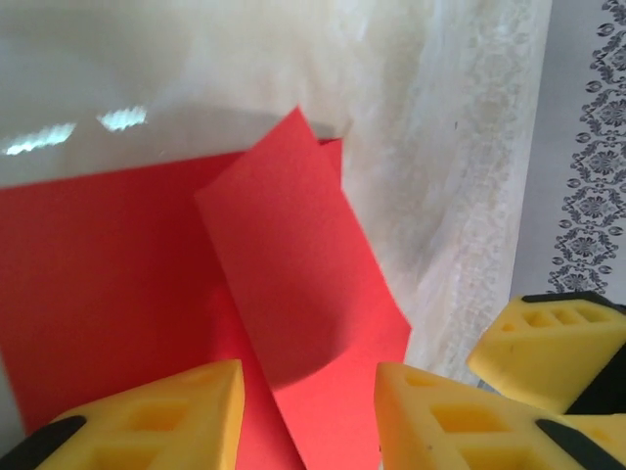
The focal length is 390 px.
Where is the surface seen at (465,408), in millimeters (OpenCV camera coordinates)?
(29, 31, 70)

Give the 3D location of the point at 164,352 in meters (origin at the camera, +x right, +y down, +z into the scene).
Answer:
(-0.031, 0.025, 0.084)

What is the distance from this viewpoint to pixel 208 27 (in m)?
0.078

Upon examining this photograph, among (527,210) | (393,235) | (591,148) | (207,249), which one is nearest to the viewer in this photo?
(207,249)

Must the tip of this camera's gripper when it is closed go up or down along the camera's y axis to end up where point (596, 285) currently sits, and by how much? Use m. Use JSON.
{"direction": "down", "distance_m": 0.033}

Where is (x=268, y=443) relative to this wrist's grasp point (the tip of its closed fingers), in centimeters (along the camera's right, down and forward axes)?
(-1.3, 3.1, 2.8)

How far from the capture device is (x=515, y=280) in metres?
0.597

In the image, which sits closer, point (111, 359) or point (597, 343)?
point (111, 359)

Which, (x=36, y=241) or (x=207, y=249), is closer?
(x=36, y=241)

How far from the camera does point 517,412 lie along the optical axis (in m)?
0.066

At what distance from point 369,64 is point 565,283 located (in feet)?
1.892

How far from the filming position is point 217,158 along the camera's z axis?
86mm

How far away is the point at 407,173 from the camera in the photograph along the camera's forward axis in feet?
0.563

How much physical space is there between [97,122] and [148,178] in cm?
1.3

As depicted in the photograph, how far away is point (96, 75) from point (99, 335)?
46 millimetres

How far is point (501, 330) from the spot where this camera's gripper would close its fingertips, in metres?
0.077

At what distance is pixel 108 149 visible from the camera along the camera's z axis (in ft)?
0.219

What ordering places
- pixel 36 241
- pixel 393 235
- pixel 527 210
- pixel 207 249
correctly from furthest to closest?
pixel 527 210 → pixel 393 235 → pixel 207 249 → pixel 36 241

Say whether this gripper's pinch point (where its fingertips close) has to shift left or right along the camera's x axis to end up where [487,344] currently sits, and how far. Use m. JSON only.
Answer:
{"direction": "right", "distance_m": 0.061}

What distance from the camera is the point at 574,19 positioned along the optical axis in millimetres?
425

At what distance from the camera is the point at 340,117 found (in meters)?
0.122

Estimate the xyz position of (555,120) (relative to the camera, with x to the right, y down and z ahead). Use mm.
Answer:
(311, -147, 476)

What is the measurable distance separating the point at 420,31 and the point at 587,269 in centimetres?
53.5

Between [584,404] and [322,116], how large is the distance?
144 mm

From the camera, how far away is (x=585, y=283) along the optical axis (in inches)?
21.54

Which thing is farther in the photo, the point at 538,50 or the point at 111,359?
the point at 538,50

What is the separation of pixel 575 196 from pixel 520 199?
12.2 centimetres
